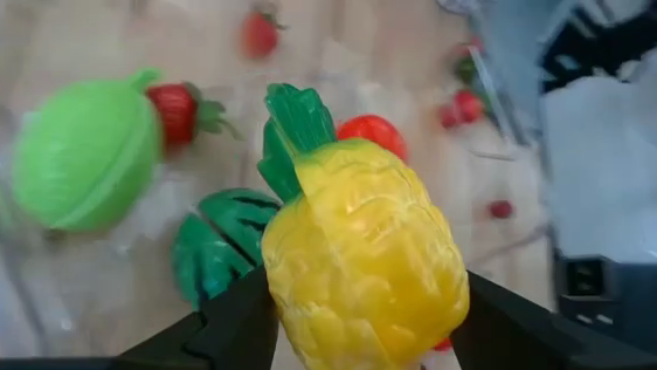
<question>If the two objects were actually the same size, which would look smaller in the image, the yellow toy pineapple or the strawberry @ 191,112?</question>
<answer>the strawberry</answer>
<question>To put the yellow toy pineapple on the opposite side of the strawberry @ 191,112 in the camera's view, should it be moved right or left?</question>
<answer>left</answer>
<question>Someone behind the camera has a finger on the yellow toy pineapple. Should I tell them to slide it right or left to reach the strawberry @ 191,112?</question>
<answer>left</answer>
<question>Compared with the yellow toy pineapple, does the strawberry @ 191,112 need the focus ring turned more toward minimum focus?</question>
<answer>no</answer>
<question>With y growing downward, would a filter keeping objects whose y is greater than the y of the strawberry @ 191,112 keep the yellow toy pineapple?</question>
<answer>yes</answer>
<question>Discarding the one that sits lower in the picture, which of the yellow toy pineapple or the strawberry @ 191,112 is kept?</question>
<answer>the strawberry</answer>
